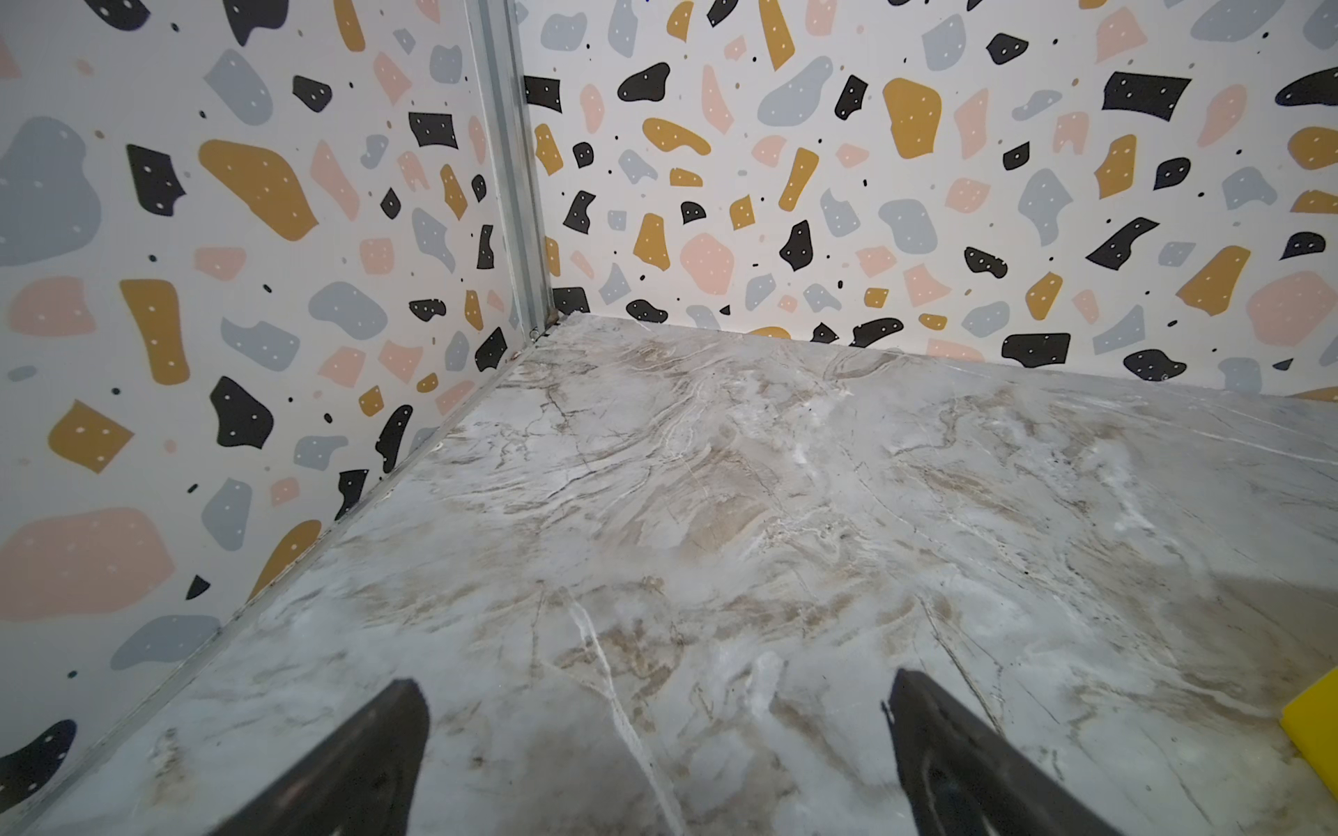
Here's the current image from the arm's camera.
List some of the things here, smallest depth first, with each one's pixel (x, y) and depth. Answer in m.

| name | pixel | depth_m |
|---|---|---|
| yellow object | [805, 161] | 0.425 |
| yellow object | [667, 136] | 0.438 |
| yellow object | [547, 150] | 0.470 |

